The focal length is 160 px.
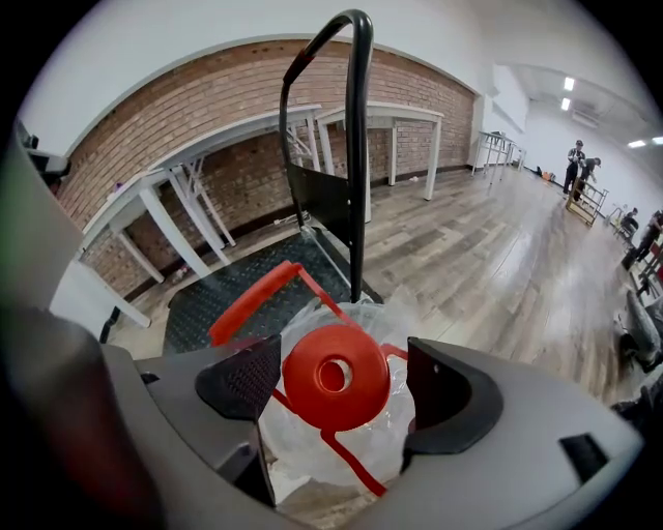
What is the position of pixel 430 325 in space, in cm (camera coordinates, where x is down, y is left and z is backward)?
(24.5, -36.1, -54.9)

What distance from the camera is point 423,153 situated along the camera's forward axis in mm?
1609

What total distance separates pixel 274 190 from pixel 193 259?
80.7 centimetres

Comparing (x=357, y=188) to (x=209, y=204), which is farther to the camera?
(x=209, y=204)

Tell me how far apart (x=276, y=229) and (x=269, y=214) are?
0.541 feet

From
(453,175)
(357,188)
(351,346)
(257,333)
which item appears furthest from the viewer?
(453,175)

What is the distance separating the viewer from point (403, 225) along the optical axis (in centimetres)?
104.1

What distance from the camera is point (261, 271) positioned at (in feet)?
2.086

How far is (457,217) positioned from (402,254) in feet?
2.280

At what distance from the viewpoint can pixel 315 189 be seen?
34.9 centimetres

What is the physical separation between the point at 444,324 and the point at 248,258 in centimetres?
94.1

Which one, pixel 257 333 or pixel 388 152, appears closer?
pixel 257 333

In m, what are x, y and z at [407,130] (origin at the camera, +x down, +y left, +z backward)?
(-1.458, -0.745, -1.327)

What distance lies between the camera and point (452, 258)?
77.2 cm

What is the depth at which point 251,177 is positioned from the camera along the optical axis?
1020mm

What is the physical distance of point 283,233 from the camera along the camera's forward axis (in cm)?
116.8

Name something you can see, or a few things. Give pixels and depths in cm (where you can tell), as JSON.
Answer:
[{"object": "cart deck", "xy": [224, 301], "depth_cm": 54.7}, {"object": "red cap", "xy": [337, 378]}, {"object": "red carry handle", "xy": [255, 301], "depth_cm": 12.5}]

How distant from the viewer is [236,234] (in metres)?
1.207
